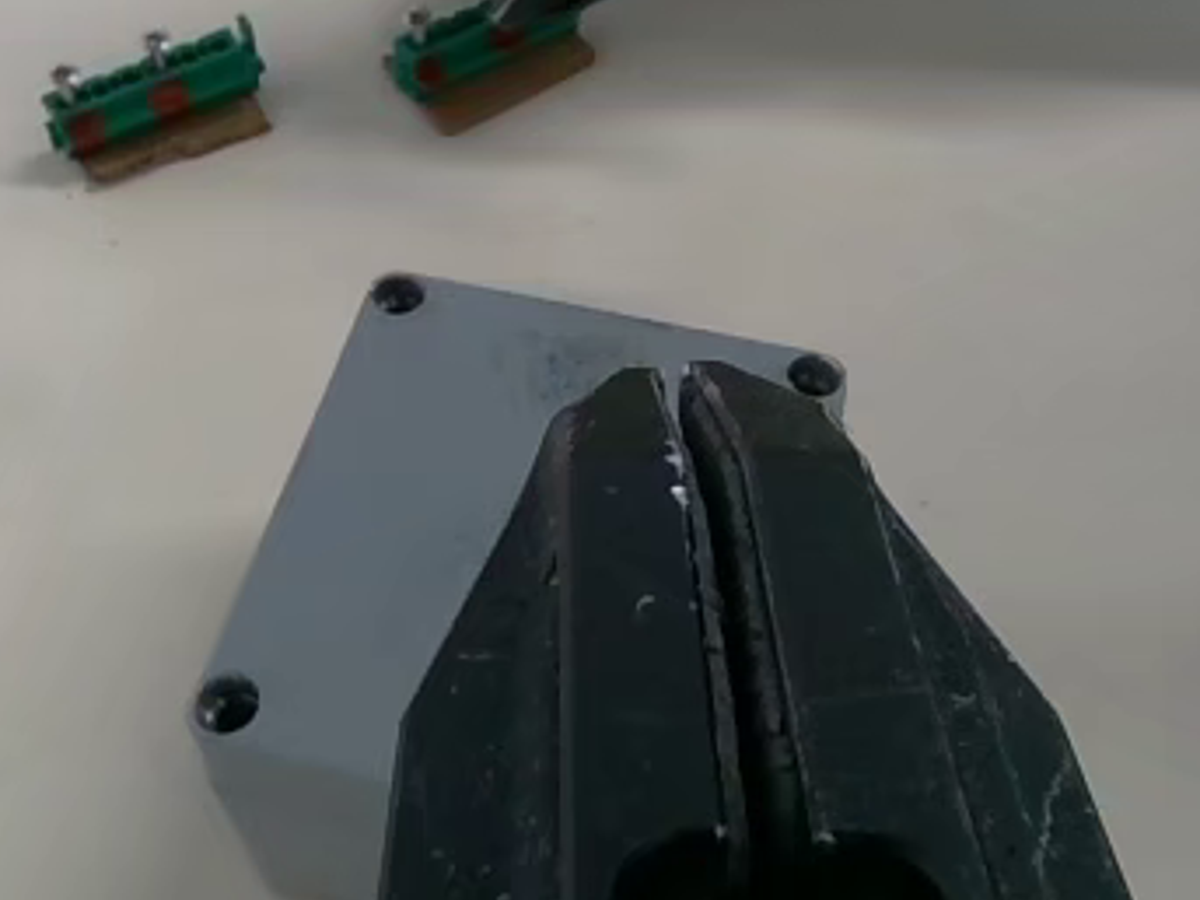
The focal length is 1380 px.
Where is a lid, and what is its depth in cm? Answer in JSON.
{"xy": [404, 520], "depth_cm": 17.6}
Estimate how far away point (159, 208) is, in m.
0.287
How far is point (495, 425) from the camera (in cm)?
18.7
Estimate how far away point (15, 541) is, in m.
0.236
